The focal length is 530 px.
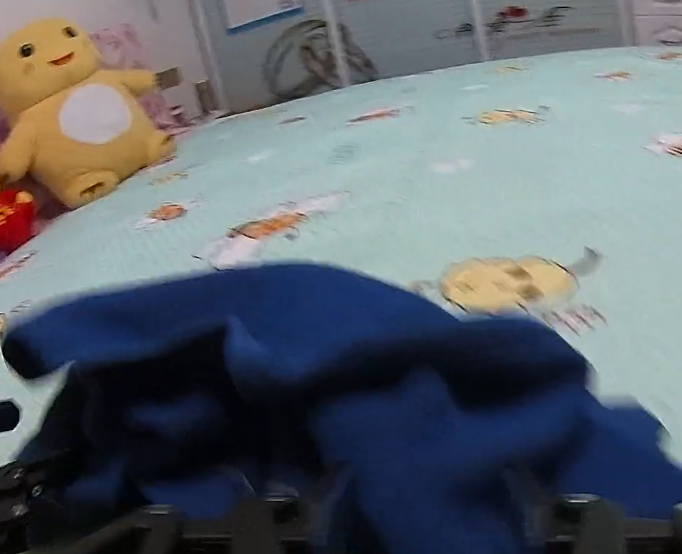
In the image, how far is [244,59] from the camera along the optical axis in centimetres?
260.4

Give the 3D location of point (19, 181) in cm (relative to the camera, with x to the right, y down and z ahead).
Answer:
(-88.6, -28.3, 125.9)

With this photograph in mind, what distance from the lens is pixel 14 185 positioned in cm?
124.1

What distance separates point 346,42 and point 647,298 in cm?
245.4

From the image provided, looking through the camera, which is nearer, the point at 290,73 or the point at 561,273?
the point at 561,273

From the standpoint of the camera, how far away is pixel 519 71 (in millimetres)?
1228

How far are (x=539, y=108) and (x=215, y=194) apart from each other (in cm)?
56.3

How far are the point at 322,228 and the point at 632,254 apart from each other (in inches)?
12.53

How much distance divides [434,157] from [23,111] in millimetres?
1179

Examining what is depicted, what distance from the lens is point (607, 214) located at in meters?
0.42

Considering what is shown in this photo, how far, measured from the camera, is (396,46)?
7.900 ft

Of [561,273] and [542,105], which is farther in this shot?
[542,105]

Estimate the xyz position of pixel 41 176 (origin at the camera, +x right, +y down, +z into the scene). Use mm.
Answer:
(-820, -291, 1274)

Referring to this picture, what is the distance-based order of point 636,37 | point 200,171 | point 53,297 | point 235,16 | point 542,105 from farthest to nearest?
point 235,16 → point 636,37 → point 200,171 → point 542,105 → point 53,297

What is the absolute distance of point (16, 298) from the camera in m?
0.76

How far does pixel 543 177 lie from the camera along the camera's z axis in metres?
0.54

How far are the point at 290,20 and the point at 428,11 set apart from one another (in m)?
0.67

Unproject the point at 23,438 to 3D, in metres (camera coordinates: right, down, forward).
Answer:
(-0.276, 0.123, 0.382)

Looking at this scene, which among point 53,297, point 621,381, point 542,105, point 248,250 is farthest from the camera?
point 542,105

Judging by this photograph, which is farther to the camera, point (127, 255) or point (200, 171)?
point (200, 171)

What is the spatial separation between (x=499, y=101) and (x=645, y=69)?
1.350 feet

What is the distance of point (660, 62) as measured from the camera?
3.547ft

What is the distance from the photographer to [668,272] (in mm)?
319
